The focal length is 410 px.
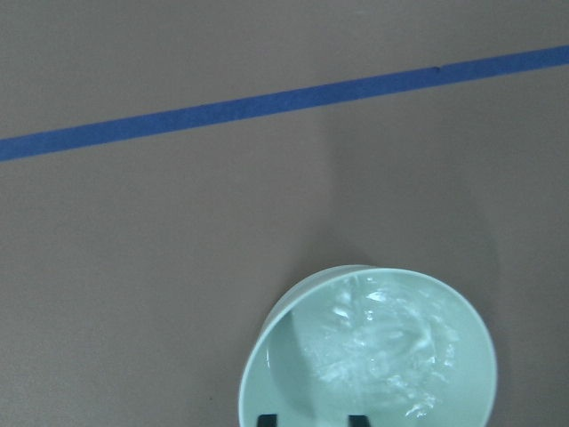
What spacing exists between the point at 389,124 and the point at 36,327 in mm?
209

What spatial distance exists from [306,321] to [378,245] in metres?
0.057

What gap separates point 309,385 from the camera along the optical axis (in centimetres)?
22.0

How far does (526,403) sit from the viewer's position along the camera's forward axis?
0.819 ft

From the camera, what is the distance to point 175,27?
0.647 feet

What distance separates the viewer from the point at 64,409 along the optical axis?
215 millimetres

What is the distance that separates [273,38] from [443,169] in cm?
11.3

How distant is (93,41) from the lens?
194mm

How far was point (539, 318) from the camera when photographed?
0.244 m

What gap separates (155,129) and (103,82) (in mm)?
32

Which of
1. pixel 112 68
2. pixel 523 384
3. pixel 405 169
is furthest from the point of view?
pixel 523 384

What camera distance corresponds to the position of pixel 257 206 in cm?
21.4

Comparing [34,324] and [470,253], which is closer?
[34,324]

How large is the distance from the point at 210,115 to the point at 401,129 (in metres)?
0.100

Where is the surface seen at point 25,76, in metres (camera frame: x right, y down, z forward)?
(-0.121, -0.065, 0.192)

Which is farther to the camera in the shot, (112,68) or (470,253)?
(470,253)

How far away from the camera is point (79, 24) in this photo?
0.192 meters

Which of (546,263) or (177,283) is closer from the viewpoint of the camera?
(177,283)

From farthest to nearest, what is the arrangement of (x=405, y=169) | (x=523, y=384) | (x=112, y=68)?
(x=523, y=384) → (x=405, y=169) → (x=112, y=68)

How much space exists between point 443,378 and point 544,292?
8.4 cm

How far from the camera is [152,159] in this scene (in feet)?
0.670

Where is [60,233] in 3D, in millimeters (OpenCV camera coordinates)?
(-111, 9, 203)

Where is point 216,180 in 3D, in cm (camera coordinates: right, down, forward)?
(-3.5, -1.8, 20.9)
